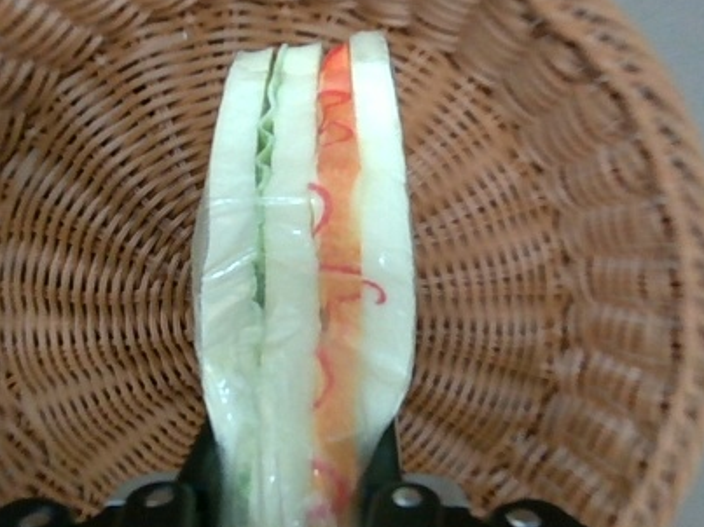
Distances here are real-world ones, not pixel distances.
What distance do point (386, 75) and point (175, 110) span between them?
4.28 inches

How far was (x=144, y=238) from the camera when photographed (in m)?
0.251

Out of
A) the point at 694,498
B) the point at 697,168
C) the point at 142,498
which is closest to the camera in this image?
the point at 142,498

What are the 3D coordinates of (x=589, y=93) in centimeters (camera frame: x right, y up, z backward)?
(7.3, 5.2, -20.4)

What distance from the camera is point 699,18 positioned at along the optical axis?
9.69 inches

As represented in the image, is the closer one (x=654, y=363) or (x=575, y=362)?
(x=654, y=363)

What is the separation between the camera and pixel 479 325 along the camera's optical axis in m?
0.253

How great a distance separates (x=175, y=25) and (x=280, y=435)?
0.158m

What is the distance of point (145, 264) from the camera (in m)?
0.254

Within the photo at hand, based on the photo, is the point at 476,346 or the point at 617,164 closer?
the point at 617,164

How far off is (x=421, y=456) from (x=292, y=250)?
153 millimetres

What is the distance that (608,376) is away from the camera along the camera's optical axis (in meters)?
0.239

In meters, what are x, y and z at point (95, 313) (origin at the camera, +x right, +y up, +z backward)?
(-0.096, -0.018, -0.255)

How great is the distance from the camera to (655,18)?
246 mm

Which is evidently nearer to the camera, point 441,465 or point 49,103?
point 49,103

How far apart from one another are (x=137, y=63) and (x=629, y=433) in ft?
0.697

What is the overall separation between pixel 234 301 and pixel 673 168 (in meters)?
0.139

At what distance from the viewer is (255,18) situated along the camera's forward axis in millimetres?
231

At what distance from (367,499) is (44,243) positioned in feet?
0.574

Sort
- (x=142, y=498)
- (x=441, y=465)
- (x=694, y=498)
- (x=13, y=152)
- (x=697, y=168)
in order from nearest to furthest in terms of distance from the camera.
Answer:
(x=142, y=498)
(x=697, y=168)
(x=13, y=152)
(x=441, y=465)
(x=694, y=498)

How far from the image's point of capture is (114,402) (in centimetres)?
26.2

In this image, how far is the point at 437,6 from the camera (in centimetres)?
21.4

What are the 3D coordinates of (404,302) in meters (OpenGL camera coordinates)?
(0.011, -0.008, -0.143)
